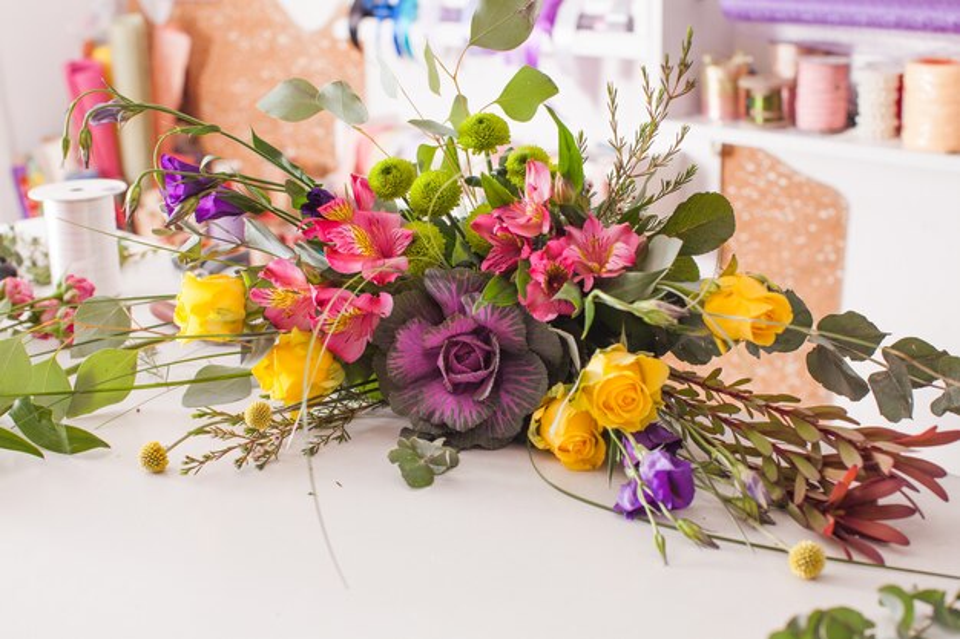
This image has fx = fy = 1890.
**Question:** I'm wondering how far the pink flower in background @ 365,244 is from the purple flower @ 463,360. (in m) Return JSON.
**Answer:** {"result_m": 0.099}

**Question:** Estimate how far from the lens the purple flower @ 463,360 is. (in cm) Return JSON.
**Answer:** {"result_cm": 122.7}

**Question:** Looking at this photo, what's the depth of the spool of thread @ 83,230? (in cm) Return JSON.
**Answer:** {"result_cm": 161.3}

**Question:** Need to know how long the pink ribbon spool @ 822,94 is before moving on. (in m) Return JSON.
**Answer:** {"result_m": 0.083}

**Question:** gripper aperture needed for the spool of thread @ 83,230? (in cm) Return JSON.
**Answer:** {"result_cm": 6.0}

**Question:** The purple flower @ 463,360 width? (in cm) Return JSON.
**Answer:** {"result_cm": 11.1}

